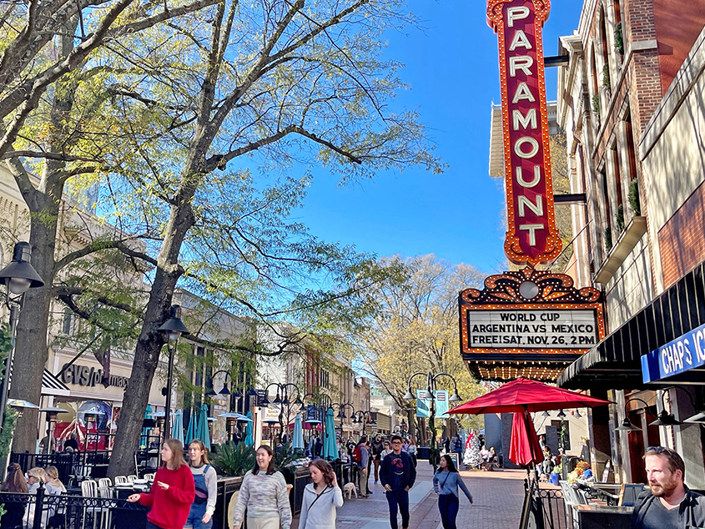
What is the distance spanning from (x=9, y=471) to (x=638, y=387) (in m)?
11.5

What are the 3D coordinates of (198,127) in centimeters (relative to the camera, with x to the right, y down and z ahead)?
(-322, -287, 1466)

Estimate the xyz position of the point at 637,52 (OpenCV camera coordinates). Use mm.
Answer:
(5480, -4118, 14158)

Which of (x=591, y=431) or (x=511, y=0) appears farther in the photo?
(x=591, y=431)

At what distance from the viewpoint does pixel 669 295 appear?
31.1 feet

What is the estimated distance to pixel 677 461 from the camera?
4.43 metres

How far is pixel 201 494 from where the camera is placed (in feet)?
29.5

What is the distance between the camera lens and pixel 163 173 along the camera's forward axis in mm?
14114

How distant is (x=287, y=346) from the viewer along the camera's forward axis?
16.4 m

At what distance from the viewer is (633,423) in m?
16.9

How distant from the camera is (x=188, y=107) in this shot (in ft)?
48.7

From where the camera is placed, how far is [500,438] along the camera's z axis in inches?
1796

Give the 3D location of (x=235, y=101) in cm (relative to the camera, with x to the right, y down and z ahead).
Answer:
(-250, -348, 1499)

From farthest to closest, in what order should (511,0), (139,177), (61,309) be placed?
1. (61,309)
2. (511,0)
3. (139,177)

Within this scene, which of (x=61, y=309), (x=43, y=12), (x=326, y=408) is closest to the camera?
(x=43, y=12)

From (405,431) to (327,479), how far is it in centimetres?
5547

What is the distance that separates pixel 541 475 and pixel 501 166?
16.0 metres

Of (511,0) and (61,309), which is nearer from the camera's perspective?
(511,0)

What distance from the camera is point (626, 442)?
1662 cm

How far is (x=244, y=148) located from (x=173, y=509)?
936 cm

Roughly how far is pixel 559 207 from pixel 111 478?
27.1 m

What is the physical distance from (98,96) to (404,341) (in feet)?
115
